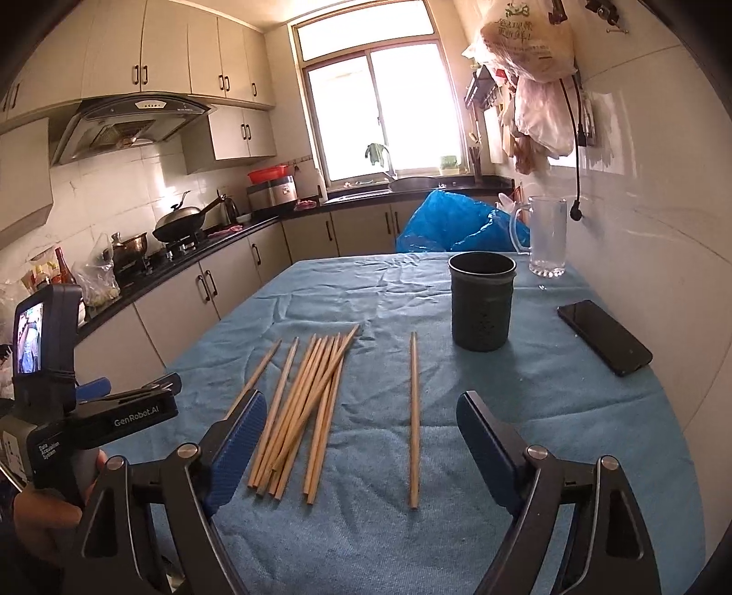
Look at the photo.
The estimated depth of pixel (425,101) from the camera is 161 cm.
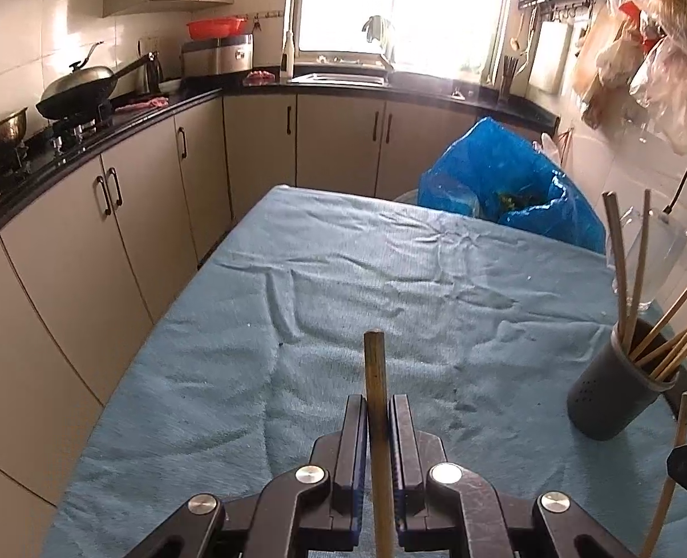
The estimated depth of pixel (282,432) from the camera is 26 cm.
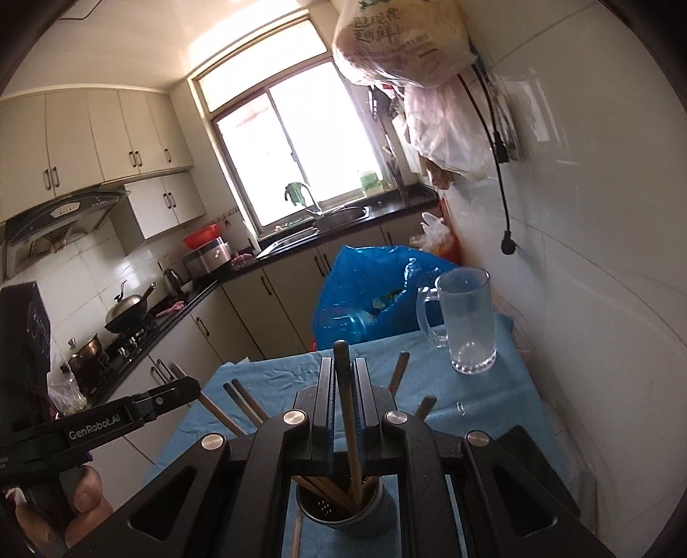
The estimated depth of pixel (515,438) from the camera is 23 cm.
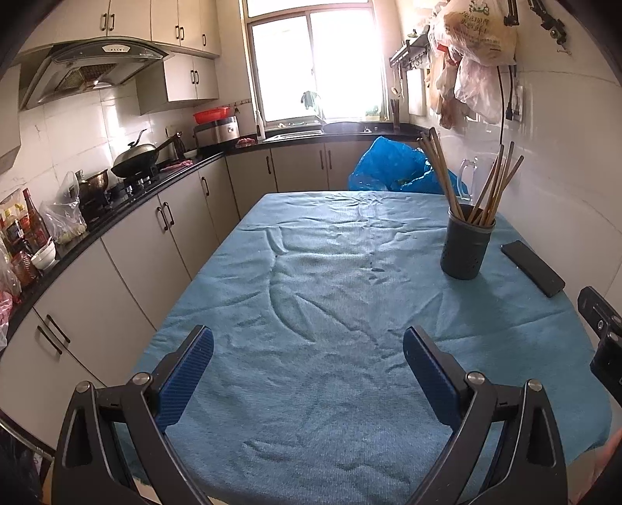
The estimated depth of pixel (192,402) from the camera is 21 cm.
